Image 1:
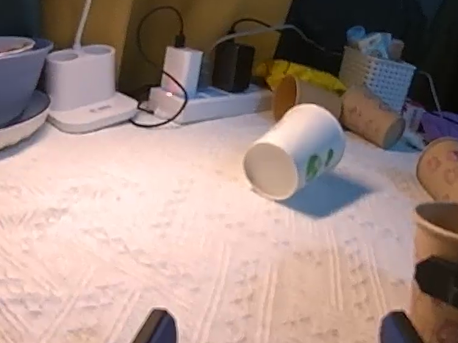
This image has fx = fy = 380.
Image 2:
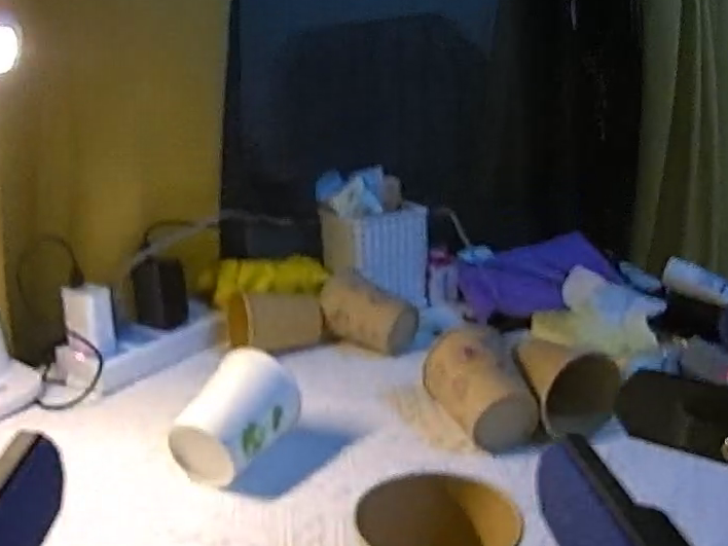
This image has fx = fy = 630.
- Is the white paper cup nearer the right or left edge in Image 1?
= right
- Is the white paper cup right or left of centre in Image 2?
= left
